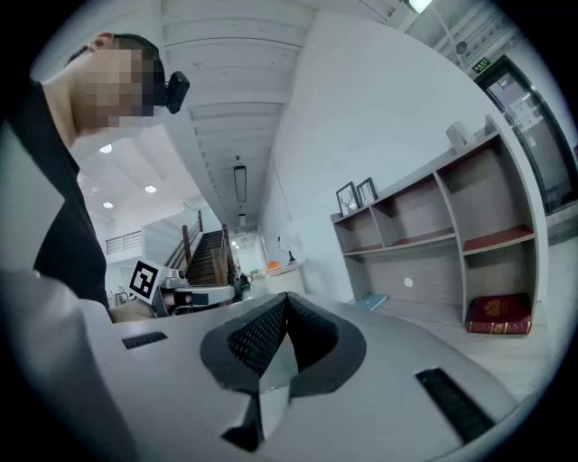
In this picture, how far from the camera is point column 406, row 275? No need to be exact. 0.5 m
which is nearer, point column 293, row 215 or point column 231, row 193 point column 293, row 215
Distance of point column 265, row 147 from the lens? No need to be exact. 2.0 m
